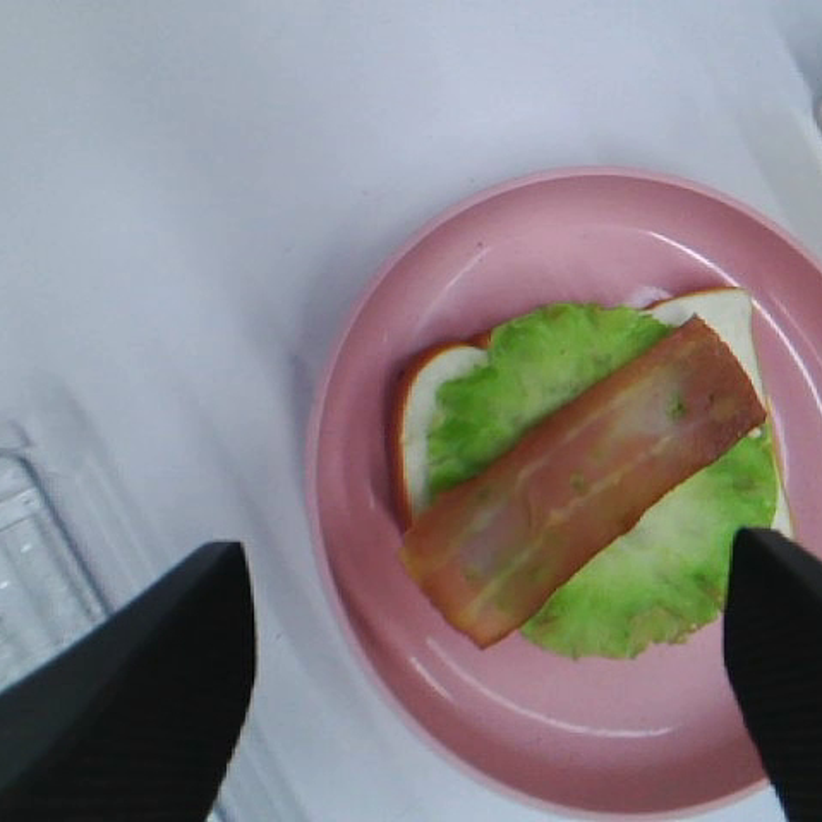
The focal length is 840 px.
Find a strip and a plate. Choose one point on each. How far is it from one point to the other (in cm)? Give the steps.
Strip: at (505, 537), depth ≈ 26.0 cm
Plate: at (642, 735), depth ≈ 28.5 cm
Difference across the image ≈ 8.4 cm
Depth difference = 28.5 − 26.0 = 2.5 cm
Distance = √(difference across the image² + depth difference²) = √(8.4² + 2.5²) = 8.8 cm
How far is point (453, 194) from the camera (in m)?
0.310
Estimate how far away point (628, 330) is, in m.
0.283
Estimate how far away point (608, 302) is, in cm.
30.9
